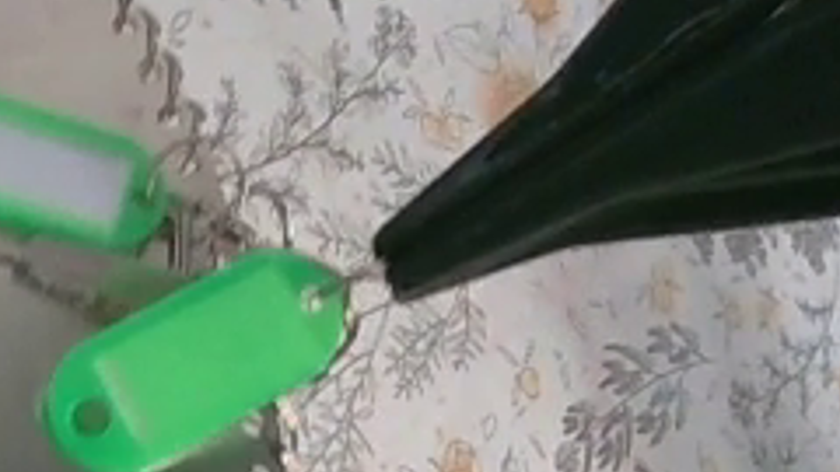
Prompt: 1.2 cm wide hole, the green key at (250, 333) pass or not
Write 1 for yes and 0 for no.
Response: 0

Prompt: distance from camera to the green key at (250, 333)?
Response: About 21.0 cm.

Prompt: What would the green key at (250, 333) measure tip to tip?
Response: 5.1 cm, roughly.

